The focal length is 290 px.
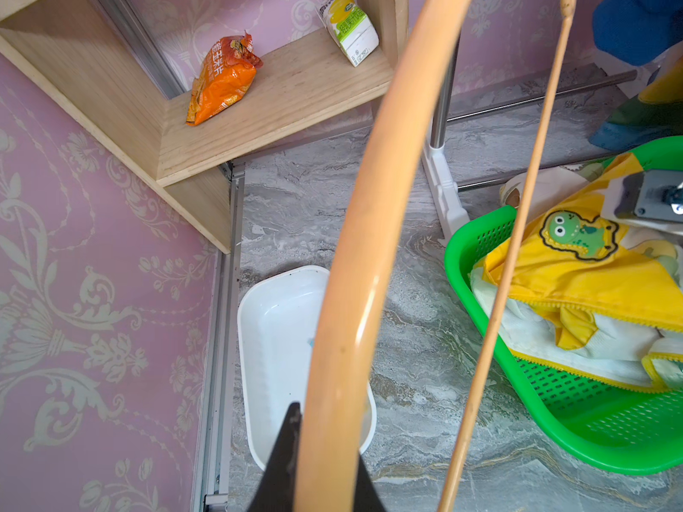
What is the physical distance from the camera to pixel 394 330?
0.45 meters

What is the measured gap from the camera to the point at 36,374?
0.831 ft

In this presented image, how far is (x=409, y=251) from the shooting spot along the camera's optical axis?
1.665 feet

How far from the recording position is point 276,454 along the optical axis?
0.230ft

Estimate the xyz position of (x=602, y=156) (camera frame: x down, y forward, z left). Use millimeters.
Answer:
(-157, 526, -437)

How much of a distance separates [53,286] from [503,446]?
1.784ft

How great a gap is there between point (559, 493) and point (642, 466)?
4.32 inches

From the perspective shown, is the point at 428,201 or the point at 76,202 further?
the point at 428,201

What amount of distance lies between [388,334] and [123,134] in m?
0.47

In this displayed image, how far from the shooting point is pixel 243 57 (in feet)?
1.30

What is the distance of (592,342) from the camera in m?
0.34

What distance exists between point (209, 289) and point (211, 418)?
0.753 ft

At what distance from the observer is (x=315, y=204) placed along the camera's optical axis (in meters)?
0.59

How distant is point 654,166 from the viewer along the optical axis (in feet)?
1.33

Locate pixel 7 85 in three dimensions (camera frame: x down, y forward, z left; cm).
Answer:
(-16.7, 26.5, 35.0)

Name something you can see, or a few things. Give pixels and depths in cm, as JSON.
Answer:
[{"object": "small carton", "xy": [351, 28], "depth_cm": 37.1}, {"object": "orange snack bag", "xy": [224, 80], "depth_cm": 39.6}]

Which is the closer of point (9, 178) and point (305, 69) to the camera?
point (9, 178)

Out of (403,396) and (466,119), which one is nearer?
(403,396)
